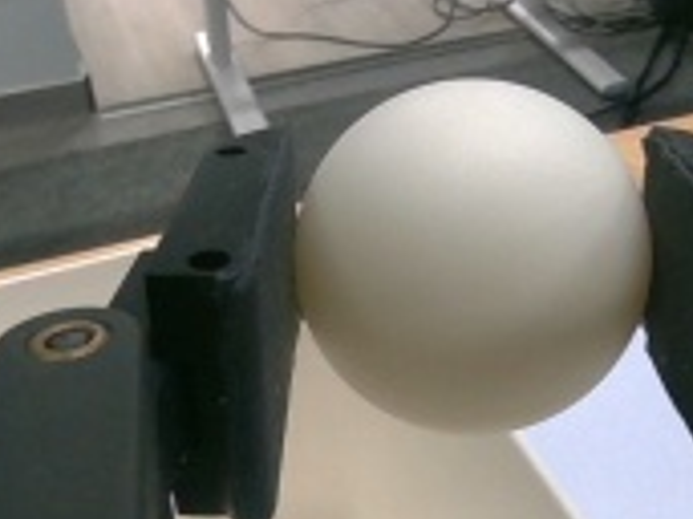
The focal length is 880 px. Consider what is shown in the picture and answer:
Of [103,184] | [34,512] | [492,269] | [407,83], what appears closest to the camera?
[34,512]

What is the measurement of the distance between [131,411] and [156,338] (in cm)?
1.5

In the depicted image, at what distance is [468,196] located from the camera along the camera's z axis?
0.105m

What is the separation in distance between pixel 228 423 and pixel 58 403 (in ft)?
0.064

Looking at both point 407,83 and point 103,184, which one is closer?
point 103,184

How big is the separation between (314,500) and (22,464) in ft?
0.872

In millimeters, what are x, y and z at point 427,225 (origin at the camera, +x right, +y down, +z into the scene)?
(10, -4, 104)

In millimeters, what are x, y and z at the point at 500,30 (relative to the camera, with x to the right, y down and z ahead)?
(387, -571, 2181)

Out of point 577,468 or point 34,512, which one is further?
point 577,468

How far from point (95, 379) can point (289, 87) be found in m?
1.928

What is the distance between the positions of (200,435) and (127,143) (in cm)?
178.0

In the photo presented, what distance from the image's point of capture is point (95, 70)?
2023 millimetres

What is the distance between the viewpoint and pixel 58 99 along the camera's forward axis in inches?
72.52

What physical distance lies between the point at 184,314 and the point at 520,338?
41 millimetres

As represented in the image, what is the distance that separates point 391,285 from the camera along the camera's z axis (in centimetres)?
10.4

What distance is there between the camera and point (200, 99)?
1.941m

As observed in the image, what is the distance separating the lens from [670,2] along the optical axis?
6.976 feet

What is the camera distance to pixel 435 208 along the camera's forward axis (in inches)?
4.11

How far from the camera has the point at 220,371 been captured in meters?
0.084

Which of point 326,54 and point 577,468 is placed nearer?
point 577,468

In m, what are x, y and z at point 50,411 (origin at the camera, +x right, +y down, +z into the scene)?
(-0.023, 0.012, 0.070)

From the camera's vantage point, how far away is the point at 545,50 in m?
2.093

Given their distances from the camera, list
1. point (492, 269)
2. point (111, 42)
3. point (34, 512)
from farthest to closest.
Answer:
1. point (111, 42)
2. point (492, 269)
3. point (34, 512)
